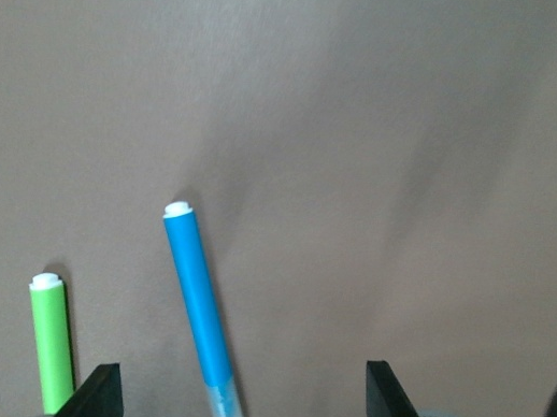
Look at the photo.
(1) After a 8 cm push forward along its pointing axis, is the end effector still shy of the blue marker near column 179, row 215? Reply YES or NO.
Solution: NO
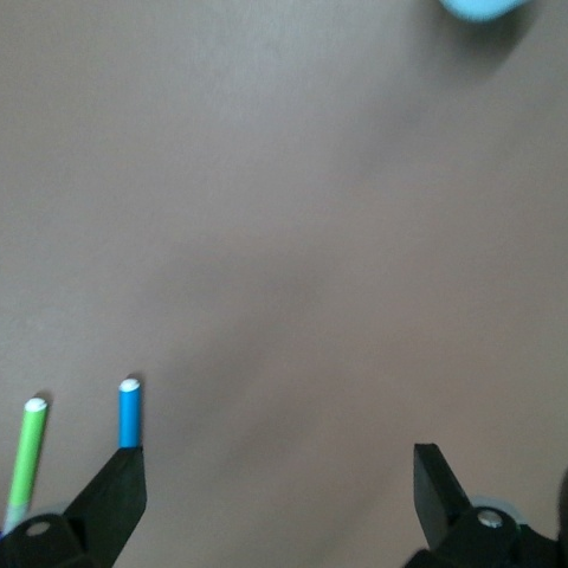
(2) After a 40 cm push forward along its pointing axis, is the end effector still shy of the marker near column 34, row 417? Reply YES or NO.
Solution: NO
